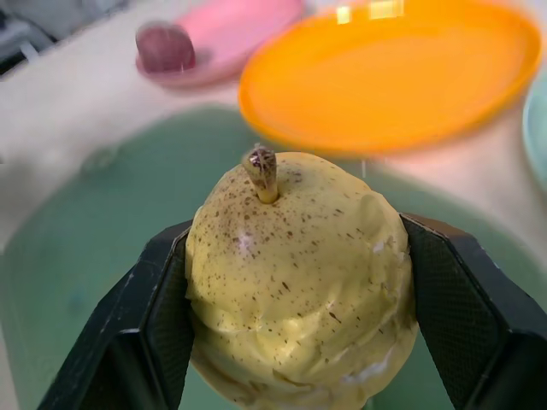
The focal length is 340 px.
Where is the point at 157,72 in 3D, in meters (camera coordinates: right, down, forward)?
(-0.110, -0.129, 0.330)

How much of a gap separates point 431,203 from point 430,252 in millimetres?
93

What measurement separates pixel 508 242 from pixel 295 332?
4.65 inches

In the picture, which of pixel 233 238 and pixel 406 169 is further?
pixel 406 169

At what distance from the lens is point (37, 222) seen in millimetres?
256

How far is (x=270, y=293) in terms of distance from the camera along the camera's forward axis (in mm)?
65

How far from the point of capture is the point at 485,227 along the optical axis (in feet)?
0.47

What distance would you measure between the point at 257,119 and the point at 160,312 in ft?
0.63

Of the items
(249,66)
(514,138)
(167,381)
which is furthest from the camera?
(249,66)

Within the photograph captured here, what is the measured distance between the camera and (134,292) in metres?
0.06

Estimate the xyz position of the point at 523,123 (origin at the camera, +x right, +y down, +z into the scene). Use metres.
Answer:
(0.120, -0.038, 0.158)

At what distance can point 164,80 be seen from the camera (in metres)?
0.32

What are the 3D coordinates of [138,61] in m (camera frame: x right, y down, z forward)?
(-0.132, -0.144, 0.339)

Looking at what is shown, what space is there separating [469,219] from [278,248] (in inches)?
4.68

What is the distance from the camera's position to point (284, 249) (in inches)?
2.67

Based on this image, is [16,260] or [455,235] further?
[16,260]

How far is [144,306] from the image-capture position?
61 millimetres

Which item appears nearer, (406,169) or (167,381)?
(167,381)

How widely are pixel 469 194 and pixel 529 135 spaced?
0.04 m

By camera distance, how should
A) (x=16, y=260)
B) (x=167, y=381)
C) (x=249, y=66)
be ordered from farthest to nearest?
(x=249, y=66) > (x=16, y=260) > (x=167, y=381)

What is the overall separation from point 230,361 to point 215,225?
0.03 meters

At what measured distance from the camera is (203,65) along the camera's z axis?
34.0cm

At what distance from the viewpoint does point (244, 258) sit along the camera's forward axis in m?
0.07
